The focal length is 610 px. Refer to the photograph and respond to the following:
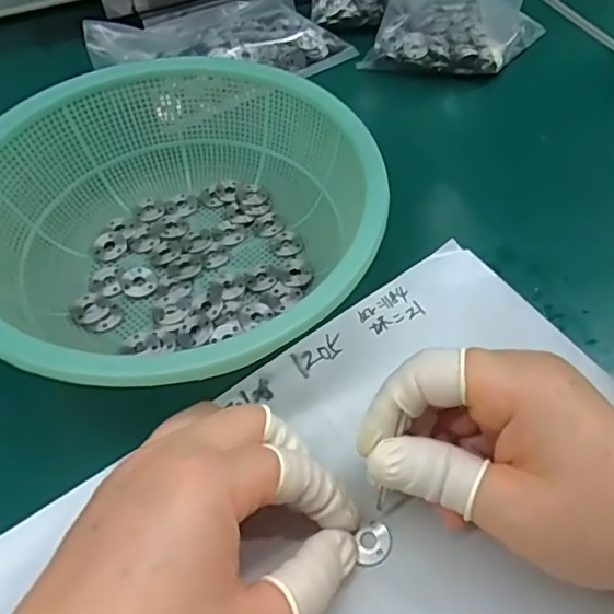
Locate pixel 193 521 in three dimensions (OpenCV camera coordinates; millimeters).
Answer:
(-32, 61, 189)

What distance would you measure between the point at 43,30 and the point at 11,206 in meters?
0.22

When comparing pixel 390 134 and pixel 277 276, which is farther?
pixel 390 134

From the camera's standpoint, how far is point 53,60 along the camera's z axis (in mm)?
444

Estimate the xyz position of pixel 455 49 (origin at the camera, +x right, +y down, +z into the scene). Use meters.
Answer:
(0.103, -0.179, 0.405)

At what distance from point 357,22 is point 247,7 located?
0.08 metres

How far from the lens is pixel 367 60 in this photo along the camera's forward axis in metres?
0.42

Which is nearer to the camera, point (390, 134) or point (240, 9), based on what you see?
point (390, 134)

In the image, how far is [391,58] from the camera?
41.4cm

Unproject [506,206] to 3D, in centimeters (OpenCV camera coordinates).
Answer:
(11.9, -6.0, 35.1)

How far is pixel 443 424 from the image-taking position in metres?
0.24

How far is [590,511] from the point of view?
190 mm

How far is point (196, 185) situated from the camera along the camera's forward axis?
1.177 feet

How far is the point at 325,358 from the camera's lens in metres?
0.29

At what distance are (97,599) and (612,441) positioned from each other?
0.514ft

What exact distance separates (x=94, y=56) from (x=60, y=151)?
126 mm

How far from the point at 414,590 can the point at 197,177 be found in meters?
0.24

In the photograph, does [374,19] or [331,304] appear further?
[374,19]

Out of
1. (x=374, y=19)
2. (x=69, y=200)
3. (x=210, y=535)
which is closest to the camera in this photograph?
(x=210, y=535)

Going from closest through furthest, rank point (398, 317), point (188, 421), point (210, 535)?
1. point (210, 535)
2. point (188, 421)
3. point (398, 317)

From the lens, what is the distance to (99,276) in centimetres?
32.1

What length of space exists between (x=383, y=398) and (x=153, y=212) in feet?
0.62

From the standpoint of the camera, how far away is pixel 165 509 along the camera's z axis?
7.44 inches
